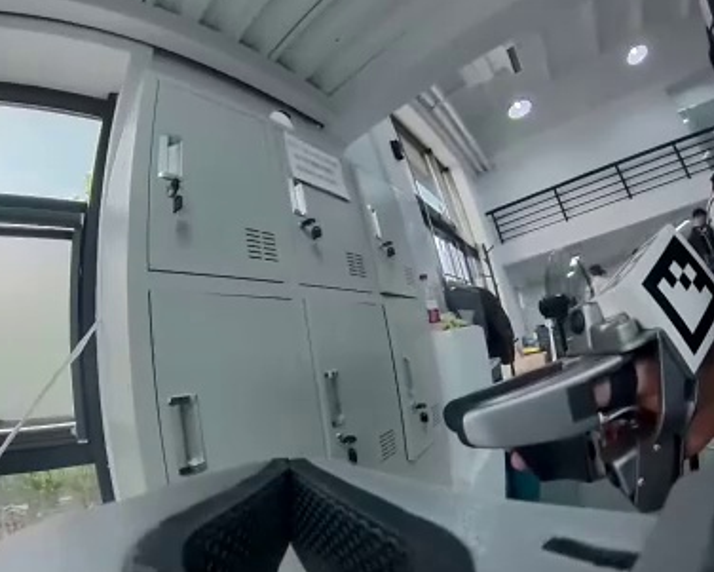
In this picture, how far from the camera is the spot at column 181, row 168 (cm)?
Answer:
42.1
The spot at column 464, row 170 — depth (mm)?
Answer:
6408
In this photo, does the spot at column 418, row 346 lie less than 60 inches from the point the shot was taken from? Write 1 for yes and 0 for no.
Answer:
1
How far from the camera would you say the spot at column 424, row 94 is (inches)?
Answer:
181.7
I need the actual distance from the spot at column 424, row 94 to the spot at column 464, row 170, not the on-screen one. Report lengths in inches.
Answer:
88.6
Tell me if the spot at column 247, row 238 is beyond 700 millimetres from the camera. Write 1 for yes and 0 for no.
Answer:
0
